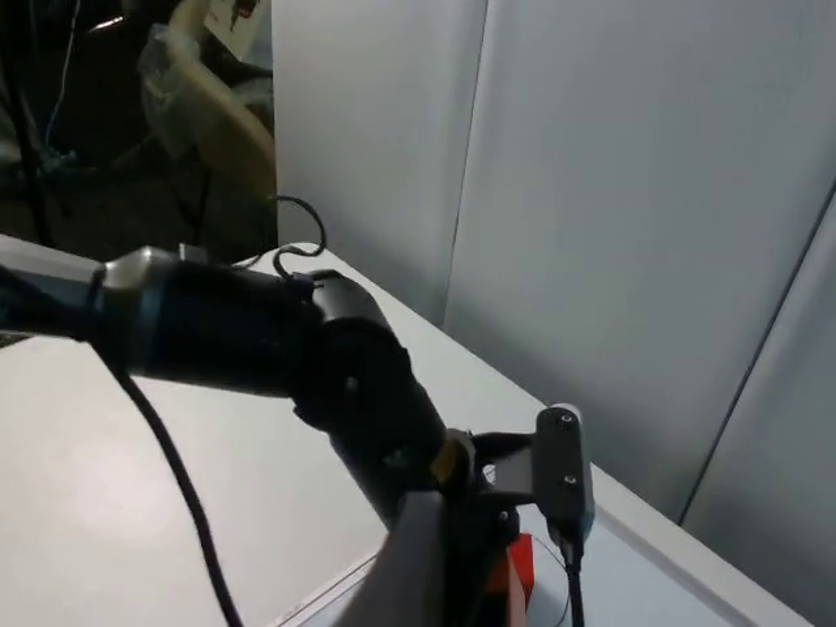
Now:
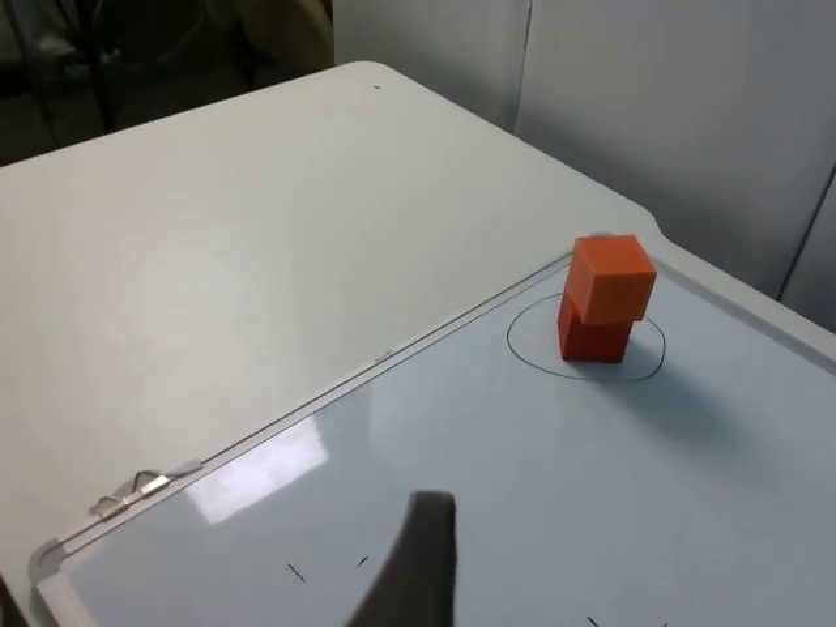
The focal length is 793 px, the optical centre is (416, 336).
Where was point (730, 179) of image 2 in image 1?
[638, 402]
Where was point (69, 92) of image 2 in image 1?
[22, 195]
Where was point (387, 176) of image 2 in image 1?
hidden
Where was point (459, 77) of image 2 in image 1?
[392, 264]
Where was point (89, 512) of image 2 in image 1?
out of view
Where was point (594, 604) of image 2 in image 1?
out of view
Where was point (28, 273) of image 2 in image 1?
out of view
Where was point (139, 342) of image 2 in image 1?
[53, 596]
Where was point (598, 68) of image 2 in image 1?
[517, 284]
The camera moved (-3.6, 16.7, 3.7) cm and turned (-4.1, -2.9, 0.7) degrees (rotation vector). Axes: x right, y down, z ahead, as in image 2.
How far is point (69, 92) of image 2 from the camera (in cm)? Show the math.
Match in image 1: (22, 195)
Lens distortion: small
Without the rotation = (22, 195) rotated by (4.1, 2.9, -0.7) degrees = (63, 144)
Shift in y = 144 - 92 = 52 px
Pixels from centre = 144 - 336 = -192 px
Depth = (focal length * move down - pixels from centre * move ahead) / shift = (793 * 16.7 - (-192) * 3.7) / 52 = (13243.1 - (-710.4)) / 52 = 13953.5 / 52 = 268.3 cm
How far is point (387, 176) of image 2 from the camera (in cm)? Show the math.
Match in image 1: hidden, so can't triangulate
Depth ~ 89.1 cm
